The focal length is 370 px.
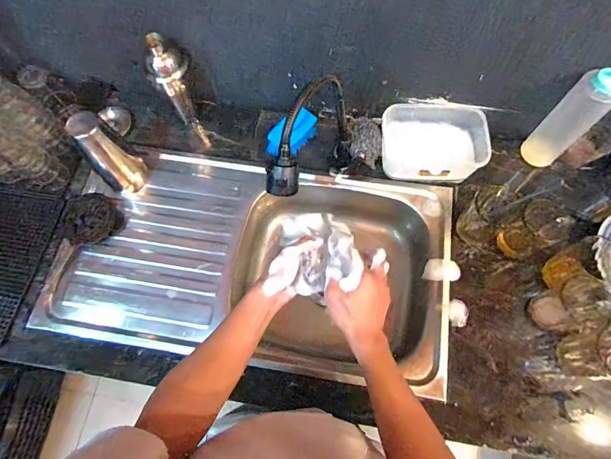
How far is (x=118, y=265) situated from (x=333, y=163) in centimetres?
47.5

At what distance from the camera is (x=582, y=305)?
2.069 feet

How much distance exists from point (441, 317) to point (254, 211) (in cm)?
42.1

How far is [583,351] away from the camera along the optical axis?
2.080 feet

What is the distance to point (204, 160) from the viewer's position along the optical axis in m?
0.89

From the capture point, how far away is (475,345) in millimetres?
658

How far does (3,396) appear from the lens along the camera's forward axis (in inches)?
45.72

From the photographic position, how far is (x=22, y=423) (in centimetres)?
121.7

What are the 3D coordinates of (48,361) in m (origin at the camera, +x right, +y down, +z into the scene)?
(-0.455, 0.234, 0.663)

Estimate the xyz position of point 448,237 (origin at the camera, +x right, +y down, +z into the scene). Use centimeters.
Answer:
(27.6, 1.6, 72.4)

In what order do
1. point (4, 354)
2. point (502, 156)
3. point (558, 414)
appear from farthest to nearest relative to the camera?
1. point (502, 156)
2. point (4, 354)
3. point (558, 414)

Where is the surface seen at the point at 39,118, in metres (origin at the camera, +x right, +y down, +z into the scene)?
(-0.500, -0.208, 0.704)

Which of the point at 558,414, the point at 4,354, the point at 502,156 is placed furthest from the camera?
the point at 502,156

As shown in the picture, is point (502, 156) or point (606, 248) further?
point (502, 156)

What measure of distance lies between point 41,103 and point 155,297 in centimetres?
41.9

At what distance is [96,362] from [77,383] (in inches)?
38.35

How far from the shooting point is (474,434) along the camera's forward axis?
61.0 centimetres

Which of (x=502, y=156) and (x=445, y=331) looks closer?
(x=445, y=331)

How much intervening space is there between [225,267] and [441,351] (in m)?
0.42

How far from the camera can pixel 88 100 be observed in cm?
81.2

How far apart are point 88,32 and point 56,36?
0.197 feet

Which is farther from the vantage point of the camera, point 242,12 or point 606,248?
point 242,12

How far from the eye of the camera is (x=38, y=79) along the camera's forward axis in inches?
29.42
